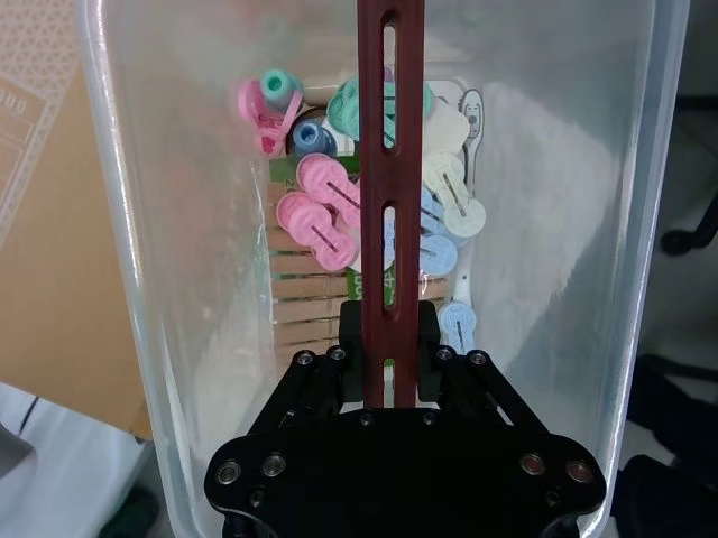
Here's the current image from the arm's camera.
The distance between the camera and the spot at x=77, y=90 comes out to 42.5 cm.
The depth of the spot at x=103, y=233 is 45.9 cm.
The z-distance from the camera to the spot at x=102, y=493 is 80.6 cm.
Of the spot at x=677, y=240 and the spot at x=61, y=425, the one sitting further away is the spot at x=677, y=240.
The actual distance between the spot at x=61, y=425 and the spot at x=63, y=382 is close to 22.4 cm.
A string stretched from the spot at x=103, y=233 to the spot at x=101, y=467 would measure 54.5 cm.
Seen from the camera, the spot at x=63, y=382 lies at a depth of 49.2 cm.
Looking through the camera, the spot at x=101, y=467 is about 78.2 cm away.
